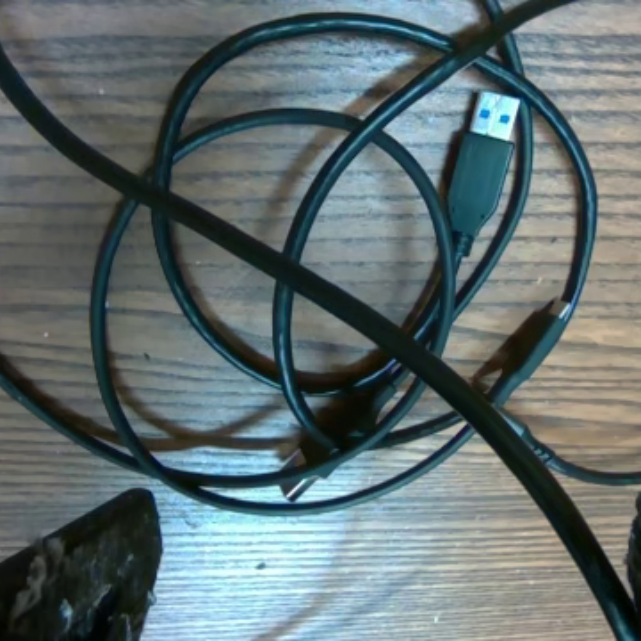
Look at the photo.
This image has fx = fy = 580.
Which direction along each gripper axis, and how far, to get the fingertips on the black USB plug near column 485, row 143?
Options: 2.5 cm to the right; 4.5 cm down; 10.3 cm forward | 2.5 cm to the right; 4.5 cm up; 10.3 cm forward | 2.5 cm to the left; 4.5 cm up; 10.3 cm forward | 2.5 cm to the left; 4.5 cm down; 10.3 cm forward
2.5 cm to the right; 4.5 cm up; 10.3 cm forward
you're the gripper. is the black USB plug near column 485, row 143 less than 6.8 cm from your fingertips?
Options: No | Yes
No
